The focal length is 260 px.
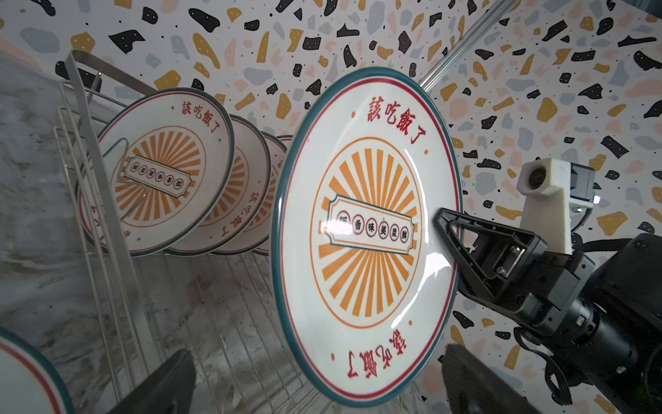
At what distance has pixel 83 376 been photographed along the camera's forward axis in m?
0.189

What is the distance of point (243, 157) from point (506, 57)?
0.839 metres

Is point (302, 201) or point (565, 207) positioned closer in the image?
point (302, 201)

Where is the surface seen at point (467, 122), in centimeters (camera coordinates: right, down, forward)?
(40.3, -23.1, 80.6)

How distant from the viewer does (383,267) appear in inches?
7.73

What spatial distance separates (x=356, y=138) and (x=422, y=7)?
0.696 m

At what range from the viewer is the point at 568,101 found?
2.337 feet

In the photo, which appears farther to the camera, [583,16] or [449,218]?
[583,16]

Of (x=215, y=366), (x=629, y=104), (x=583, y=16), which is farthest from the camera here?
(x=583, y=16)

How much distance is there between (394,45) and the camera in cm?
71.4

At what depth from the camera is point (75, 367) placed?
18.9cm

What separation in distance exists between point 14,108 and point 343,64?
59.5 centimetres

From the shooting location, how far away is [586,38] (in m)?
0.721

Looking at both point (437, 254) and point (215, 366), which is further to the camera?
point (215, 366)

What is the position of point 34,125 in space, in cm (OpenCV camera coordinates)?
(-35.7, -9.2, 30.0)

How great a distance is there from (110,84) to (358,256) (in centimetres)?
53.5

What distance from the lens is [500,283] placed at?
0.223 m

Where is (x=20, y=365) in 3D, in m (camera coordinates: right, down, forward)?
(-0.200, 0.094, 0.155)

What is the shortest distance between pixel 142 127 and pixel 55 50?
25.5cm

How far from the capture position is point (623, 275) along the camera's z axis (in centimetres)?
23.5

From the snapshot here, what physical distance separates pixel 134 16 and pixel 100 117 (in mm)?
158

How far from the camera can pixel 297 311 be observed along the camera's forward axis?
134 millimetres

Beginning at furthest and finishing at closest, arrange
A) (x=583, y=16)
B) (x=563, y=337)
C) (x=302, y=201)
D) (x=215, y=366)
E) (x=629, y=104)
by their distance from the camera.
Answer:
(x=583, y=16), (x=629, y=104), (x=215, y=366), (x=563, y=337), (x=302, y=201)
